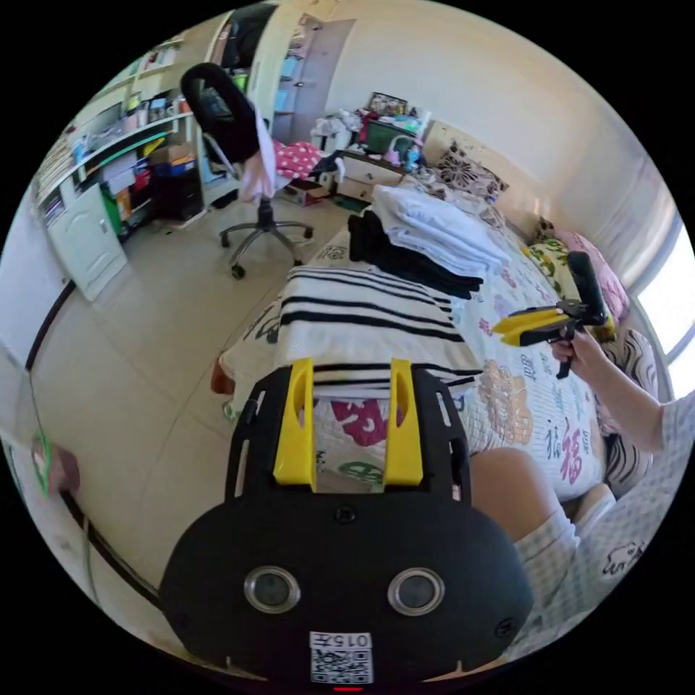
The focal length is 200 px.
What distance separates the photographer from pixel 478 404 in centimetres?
32.8

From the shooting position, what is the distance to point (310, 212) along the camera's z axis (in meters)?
1.19

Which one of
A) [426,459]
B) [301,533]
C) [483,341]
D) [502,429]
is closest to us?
[301,533]

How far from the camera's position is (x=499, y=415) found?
0.33 meters

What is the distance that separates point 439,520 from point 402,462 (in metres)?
0.03

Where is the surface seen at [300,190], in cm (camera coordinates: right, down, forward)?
(-35.3, -114.2, 112.5)

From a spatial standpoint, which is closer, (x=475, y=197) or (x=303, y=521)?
(x=303, y=521)

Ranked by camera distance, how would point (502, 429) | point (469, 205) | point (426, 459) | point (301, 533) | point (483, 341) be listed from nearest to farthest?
point (301, 533), point (426, 459), point (502, 429), point (483, 341), point (469, 205)

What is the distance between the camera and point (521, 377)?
0.39 metres

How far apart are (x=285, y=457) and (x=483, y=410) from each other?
382 mm

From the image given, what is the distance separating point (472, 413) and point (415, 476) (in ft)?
1.08

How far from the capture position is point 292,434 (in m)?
0.07

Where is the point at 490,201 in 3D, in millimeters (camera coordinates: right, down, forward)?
(1003, -1089, 989)

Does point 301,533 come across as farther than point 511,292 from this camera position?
No

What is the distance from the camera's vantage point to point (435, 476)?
0.193ft

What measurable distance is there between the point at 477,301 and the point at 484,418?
311mm

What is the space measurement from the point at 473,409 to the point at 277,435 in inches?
14.18

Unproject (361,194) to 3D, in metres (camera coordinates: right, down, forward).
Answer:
(0.079, -1.127, 1.175)

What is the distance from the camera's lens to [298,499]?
0.159 feet

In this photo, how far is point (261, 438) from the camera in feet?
0.23

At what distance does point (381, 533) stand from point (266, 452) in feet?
0.16

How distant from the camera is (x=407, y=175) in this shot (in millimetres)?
981

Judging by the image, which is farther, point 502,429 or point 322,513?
point 502,429
